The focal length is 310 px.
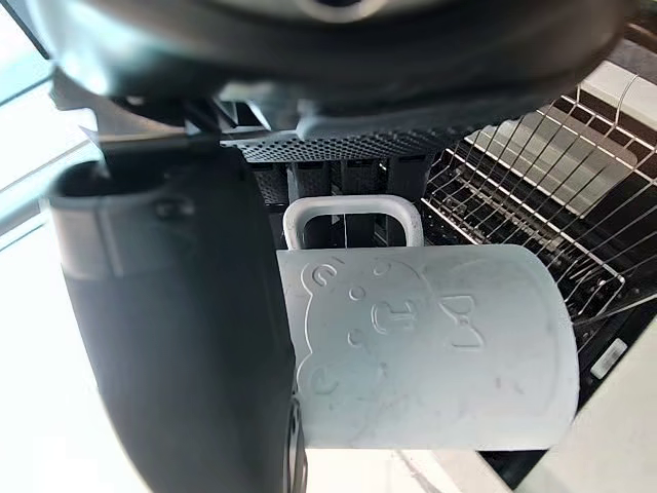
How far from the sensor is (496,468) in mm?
293

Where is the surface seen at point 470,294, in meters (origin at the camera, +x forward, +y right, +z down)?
(0.088, 0.039, 0.012)

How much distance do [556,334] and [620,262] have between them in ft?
1.604

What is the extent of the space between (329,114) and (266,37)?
0.017m

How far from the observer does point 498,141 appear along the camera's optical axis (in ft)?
1.821

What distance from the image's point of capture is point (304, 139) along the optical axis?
0.220 ft

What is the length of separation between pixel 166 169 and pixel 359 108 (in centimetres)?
3.2

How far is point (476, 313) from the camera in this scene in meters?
0.086

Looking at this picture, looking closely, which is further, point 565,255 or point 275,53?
point 565,255

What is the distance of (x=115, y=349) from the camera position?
0.133ft

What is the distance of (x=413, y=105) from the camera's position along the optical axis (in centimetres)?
5.2

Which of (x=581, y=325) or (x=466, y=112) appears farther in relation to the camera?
(x=581, y=325)

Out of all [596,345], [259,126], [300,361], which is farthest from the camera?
[596,345]

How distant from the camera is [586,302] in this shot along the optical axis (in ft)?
1.366

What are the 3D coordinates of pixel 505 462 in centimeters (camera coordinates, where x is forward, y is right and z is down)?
(30.5, 16.9, 20.8)

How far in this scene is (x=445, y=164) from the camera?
1.864ft

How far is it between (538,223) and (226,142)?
542 millimetres

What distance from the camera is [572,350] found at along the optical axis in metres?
0.081

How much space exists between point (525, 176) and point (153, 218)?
23.77 inches

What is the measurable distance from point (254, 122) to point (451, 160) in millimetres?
574

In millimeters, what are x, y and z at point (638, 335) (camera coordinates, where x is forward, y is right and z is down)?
(380, 379, 104)

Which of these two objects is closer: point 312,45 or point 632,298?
point 312,45

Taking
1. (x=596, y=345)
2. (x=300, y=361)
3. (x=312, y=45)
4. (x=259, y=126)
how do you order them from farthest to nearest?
(x=596, y=345) > (x=300, y=361) > (x=259, y=126) > (x=312, y=45)
